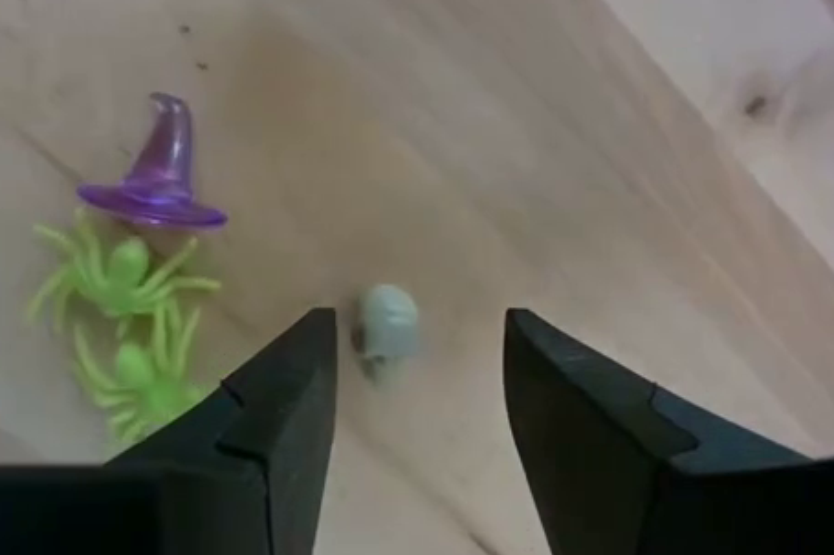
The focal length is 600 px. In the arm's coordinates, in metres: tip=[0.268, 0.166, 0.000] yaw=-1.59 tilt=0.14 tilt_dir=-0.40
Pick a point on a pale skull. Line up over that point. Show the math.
Pale skull: pixel (387, 326)
Going straight down, the gripper lands at: (429, 328)
Error right in the image ≈ -0.008 m
Error up in the image ≈ 0.000 m
Image right, in the arm's axes = (cos(yaw), sin(yaw)) = (cos(-1.59), sin(-1.59)) = (-0.019, -1.000)
Image up, in the arm's axes = (-sin(yaw), cos(yaw)) = (1.000, -0.019)
Move = error right × image right + error up × image up = -0.008 × (-0.019, -1.000) + 0.000 × (1.000, -0.019) = (0.000, 0.008) m
Target = tip + move = (0.268, 0.166) + (0.000, 0.008) = (0.268, 0.174) m
Distance to move = √(0.000² + 0.008²) = 0.008 m
Lined up to begin with (within 0.02 m)? 0.008 < 0.02, so yes
